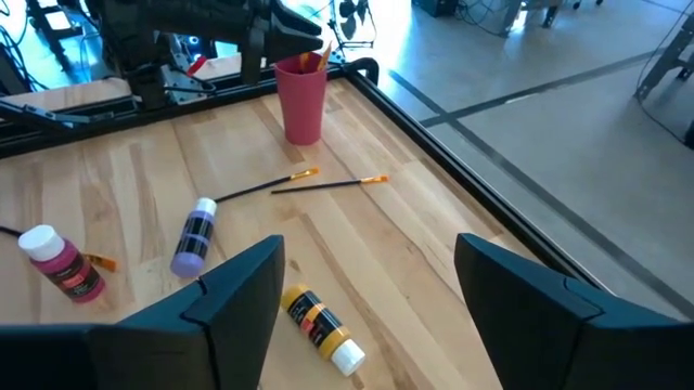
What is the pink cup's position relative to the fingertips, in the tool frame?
Left: 7.5 centimeters, up: 1.9 centimeters, forward: 41.9 centimeters
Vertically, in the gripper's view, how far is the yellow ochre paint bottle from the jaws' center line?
Down: 18.6 centimeters
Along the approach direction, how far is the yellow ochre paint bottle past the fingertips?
~17.7 centimeters
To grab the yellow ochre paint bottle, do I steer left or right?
Left
